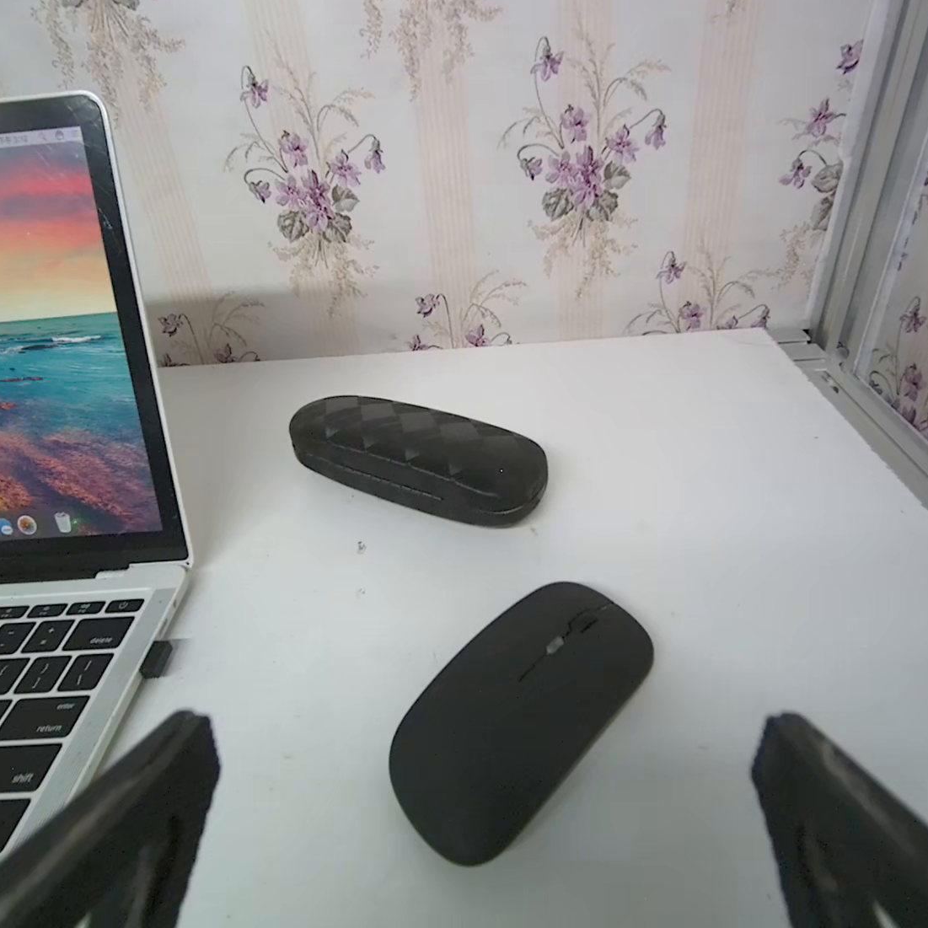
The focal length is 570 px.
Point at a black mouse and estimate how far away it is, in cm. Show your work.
Location: (499, 729)
Edge pixels: (417, 830), (604, 597)
Apparent size = sqrt((604 - 417)^2 + (830 - 597)^2) = 299 px
Actual size: about 10.6 cm
Distance = focal length * actual size / apparent size = 570 * 10.6 / 299 = 20.2 cm
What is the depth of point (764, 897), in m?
0.174
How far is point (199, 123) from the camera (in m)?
0.437
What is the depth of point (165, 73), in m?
0.424
